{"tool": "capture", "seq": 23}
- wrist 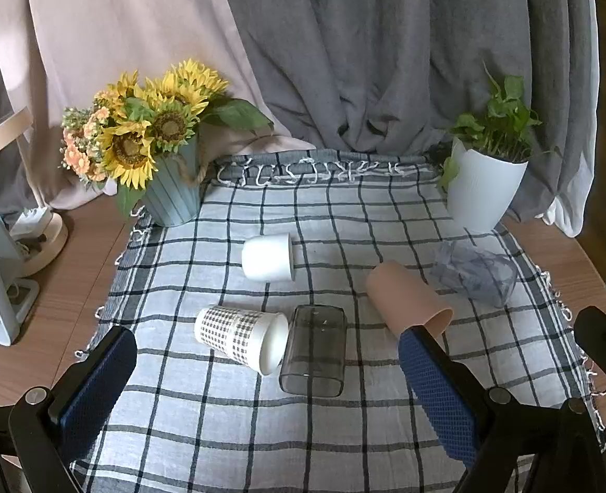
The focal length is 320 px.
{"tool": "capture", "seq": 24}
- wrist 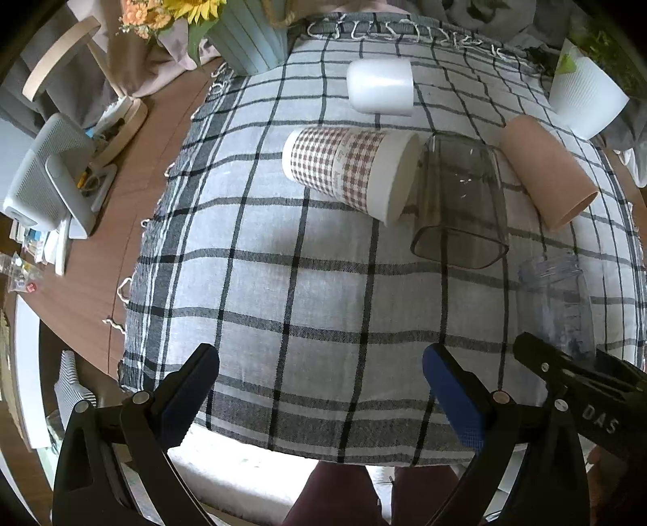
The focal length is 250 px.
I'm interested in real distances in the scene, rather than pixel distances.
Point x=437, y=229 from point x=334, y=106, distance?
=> Approximately 0.204 metres.
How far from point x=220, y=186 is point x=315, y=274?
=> Approximately 0.141 metres.
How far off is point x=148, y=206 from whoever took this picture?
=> Approximately 0.255 metres.
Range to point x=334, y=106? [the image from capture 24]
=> Approximately 0.241 metres.
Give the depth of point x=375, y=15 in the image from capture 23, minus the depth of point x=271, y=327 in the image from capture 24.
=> 0.253 metres.
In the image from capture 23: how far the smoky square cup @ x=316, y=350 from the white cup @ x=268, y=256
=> Approximately 0.135 metres.
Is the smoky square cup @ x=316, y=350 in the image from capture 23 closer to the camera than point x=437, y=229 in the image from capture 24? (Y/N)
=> N.
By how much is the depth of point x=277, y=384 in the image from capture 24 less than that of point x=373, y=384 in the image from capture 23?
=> 0.166 metres.
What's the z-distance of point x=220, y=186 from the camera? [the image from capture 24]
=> Approximately 0.233 metres.
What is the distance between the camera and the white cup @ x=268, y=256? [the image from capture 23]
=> Approximately 0.418 metres.
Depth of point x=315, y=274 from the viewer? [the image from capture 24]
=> Approximately 0.195 metres.
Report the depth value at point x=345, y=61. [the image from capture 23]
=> Approximately 0.491 metres.
